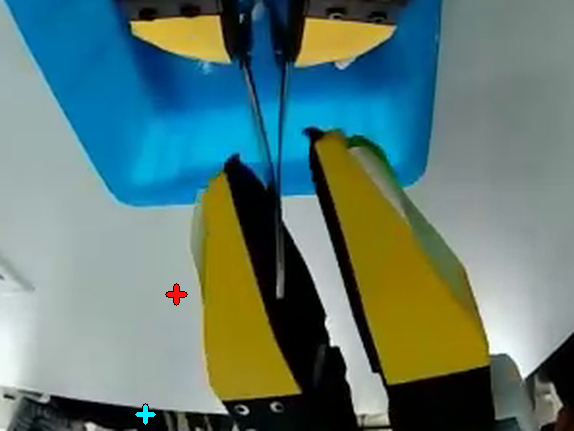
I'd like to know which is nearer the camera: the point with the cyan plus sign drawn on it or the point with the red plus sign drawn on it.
the point with the red plus sign drawn on it
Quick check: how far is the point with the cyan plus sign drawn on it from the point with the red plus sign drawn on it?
roughly 203.0 centimeters
